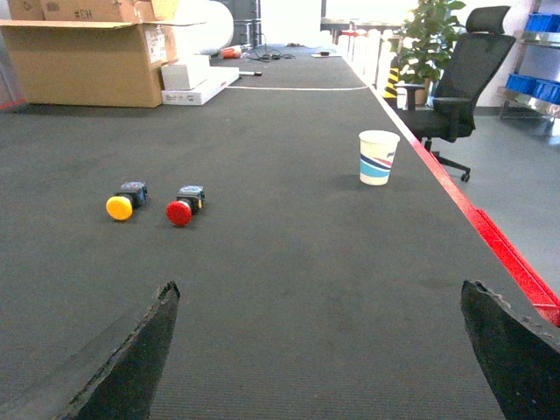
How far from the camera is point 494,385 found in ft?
0.29

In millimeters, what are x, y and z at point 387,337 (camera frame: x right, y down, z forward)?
(106, 126, 367)

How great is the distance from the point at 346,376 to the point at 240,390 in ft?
0.33

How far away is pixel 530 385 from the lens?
0.08 m

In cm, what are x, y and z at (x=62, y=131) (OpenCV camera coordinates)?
(-61.4, -23.6, 96.0)

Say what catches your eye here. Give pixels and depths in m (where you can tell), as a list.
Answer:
- yellow button [120, 207]: 0.543 m
- paper cup [378, 157]: 0.656 m
- black office chair [459, 83]
- red button [180, 212]: 0.527 m

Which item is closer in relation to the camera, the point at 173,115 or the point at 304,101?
the point at 173,115

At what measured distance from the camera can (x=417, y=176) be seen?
0.72 meters

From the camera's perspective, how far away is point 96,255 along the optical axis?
48.3 cm

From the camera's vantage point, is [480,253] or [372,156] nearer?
[480,253]

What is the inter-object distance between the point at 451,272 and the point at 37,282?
528 mm

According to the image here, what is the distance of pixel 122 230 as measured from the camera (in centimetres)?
53.5

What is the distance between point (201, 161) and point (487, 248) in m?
0.58

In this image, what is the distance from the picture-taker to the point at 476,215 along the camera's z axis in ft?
1.94

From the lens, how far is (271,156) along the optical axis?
81.4 centimetres

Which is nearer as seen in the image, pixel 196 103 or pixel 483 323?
pixel 483 323

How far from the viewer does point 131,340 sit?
0.246ft
